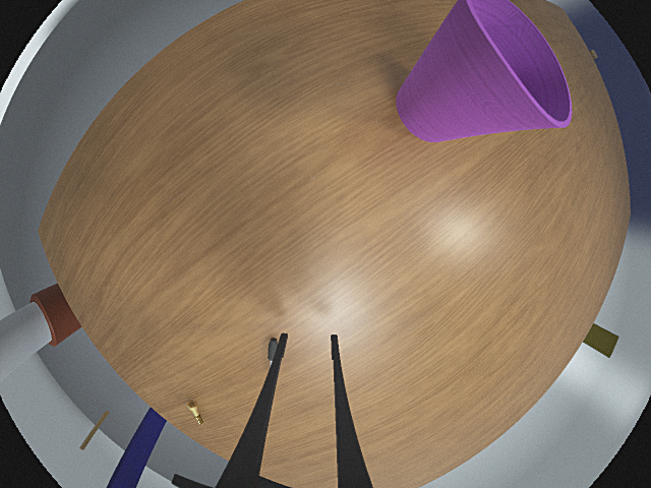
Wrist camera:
Is the cup seen at (480, 81) more than 140 mm from where the picture was taken? Answer yes or no.
No
Estimate how far from the lens the bolt seen at (193, 407) is.
171 mm
how far away is the plug seen at (272, 349) from the camera in this shot
167 mm
Let me check the distance from the bolt seen at (193, 407) to the cup seen at (480, 81).
349 mm
From this vantage point, how far off is the spot at (167, 131)?
135 mm
Where along the depth axis is the spot at (374, 300), counting from the camera?
178 mm
Depth reading at the spot at (355, 96)?
147 mm
